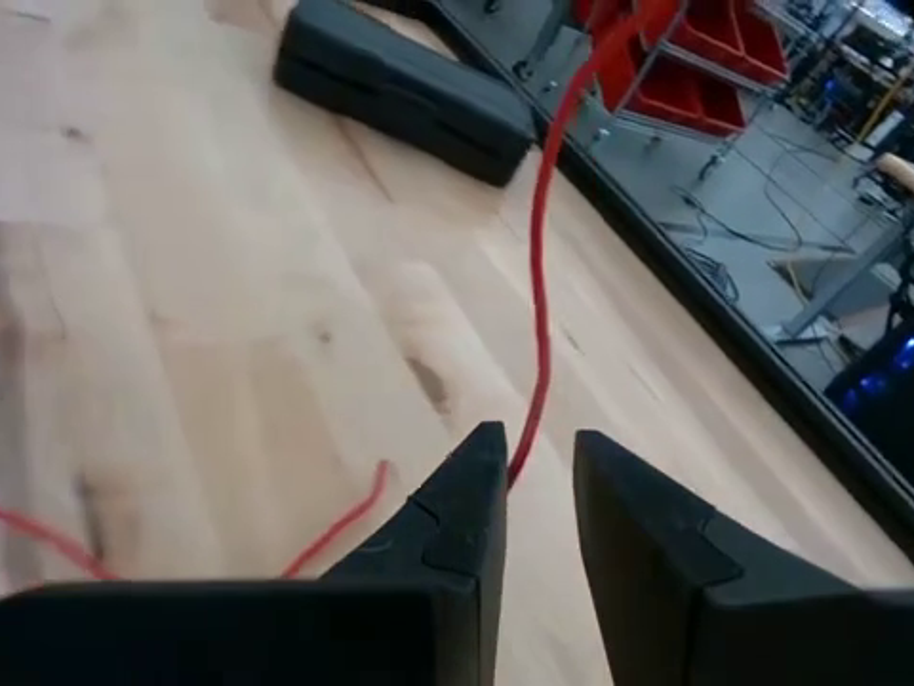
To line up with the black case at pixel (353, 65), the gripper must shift left.
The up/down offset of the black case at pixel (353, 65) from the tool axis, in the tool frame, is 8.2 cm up.
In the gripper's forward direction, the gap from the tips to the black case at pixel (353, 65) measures 28.3 cm.
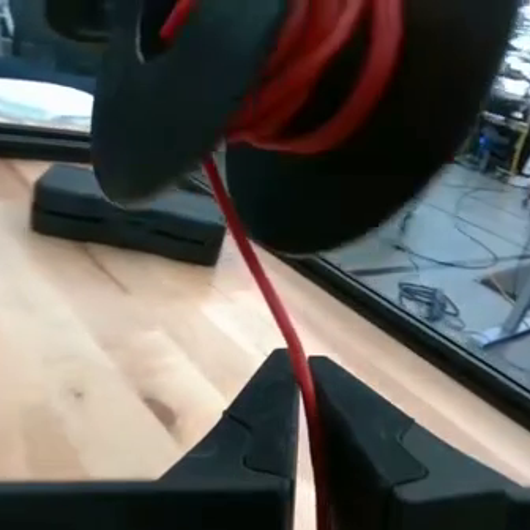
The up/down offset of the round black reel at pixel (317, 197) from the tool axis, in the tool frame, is 3.9 cm up.
